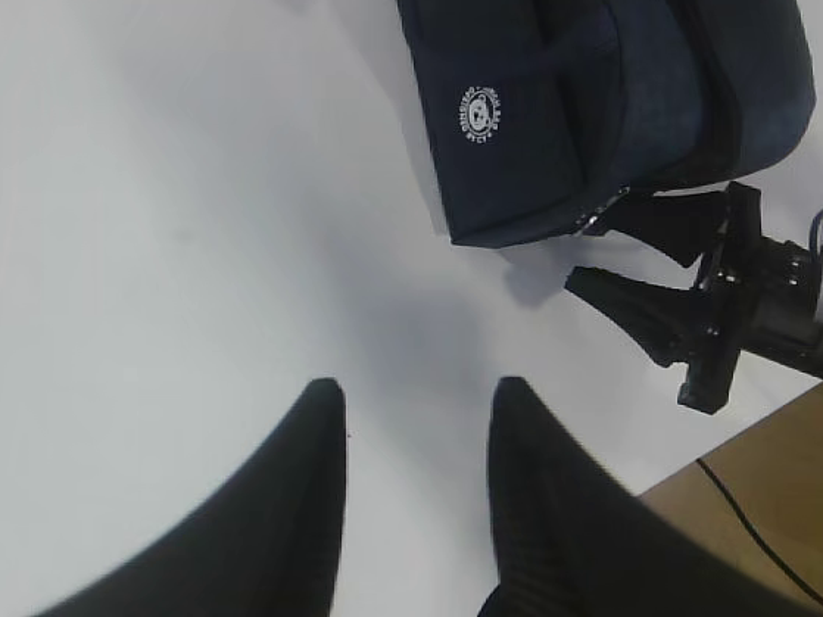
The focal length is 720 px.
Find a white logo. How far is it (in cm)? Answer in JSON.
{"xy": [480, 109], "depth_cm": 39.4}
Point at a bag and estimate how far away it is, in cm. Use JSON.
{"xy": [607, 53], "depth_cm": 30.5}
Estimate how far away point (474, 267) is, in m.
0.475
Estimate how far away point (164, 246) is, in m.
0.422
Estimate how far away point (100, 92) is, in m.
0.428
